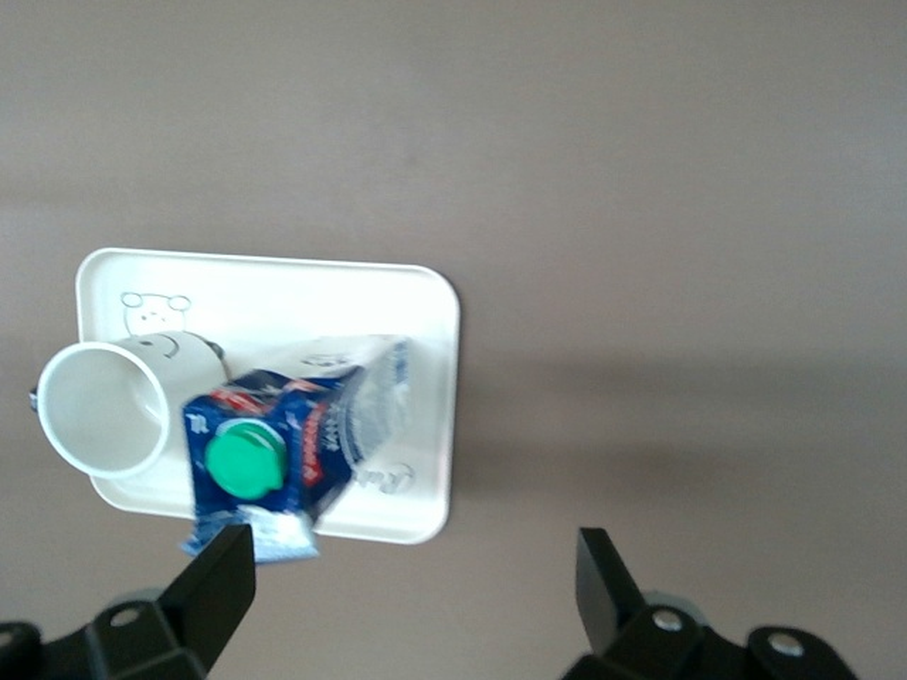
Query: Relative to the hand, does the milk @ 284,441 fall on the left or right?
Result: left
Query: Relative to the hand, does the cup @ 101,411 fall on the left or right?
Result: left
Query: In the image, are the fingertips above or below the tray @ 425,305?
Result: below
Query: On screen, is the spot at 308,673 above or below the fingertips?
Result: below
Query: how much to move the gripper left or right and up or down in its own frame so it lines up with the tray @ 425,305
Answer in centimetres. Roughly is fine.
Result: left by 1 cm; up by 6 cm
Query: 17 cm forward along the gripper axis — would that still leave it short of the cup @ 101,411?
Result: yep
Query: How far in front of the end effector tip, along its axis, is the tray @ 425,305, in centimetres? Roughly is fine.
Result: 25 cm
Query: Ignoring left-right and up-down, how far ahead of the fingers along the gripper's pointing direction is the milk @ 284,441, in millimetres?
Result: 76 mm
